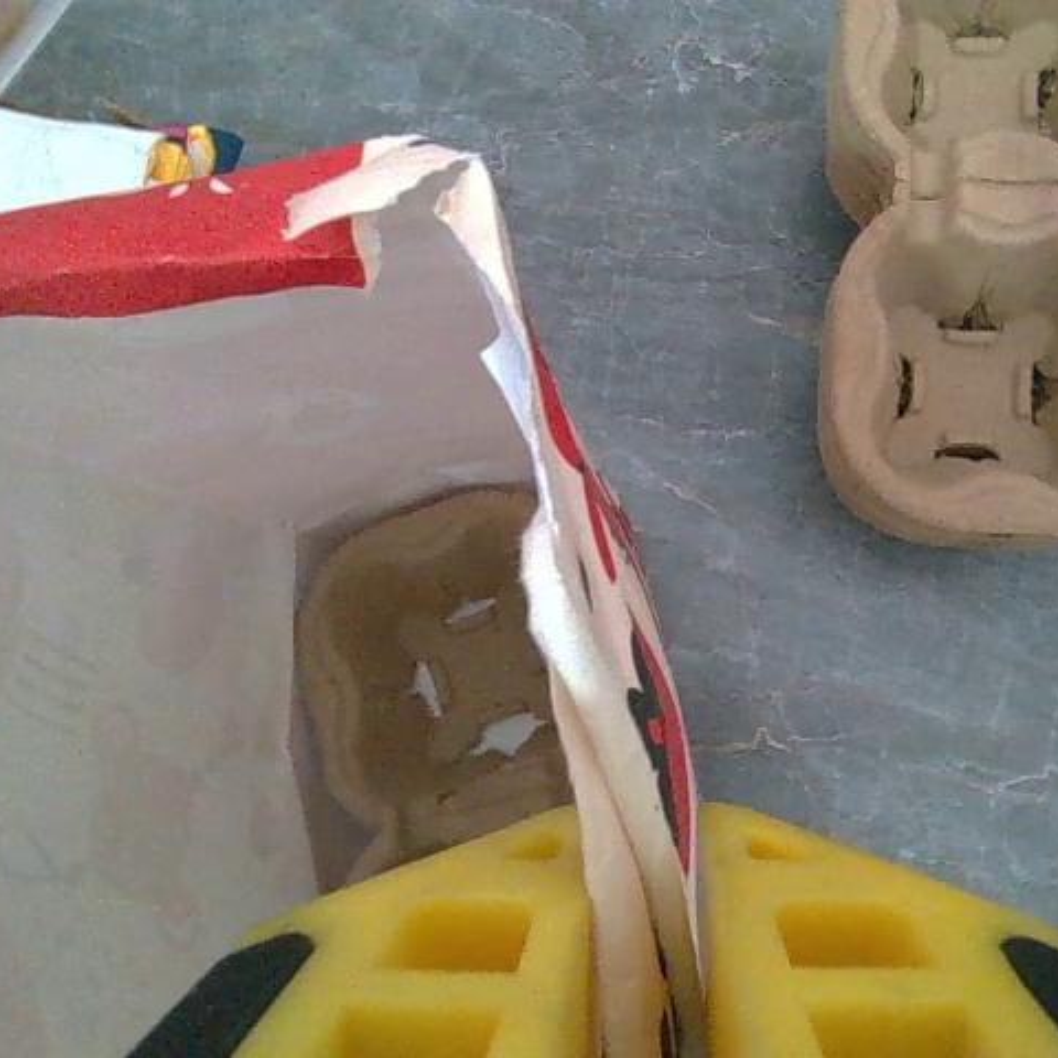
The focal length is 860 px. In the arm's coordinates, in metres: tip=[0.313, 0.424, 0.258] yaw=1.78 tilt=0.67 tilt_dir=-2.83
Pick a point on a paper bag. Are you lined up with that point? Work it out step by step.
Paper bag: at (265, 439)
Going straight down, the gripper lands at: (658, 845)
Error right in the image ≈ -0.102 m
Error up in the image ≈ 0.079 m
Image right, in the arm's axes = (cos(yaw), sin(yaw)) = (cos(1.78), sin(1.78)) = (-0.208, 0.978)
Image up, in the arm's axes = (-sin(yaw), cos(yaw)) = (-0.978, -0.208)
Move = error right · image right + error up · image up = -0.102 · (-0.208, 0.978) + 0.079 · (-0.978, -0.208) = (-0.056, -0.116) m
Target = tip + move = (0.313, 0.424) + (-0.056, -0.116) = (0.257, 0.308) m
Length of the move = √((-0.056)² + (-0.116)²) = 0.129 m
Lined up (within 0.02 m)? 0.129 ≥ 0.02, so no
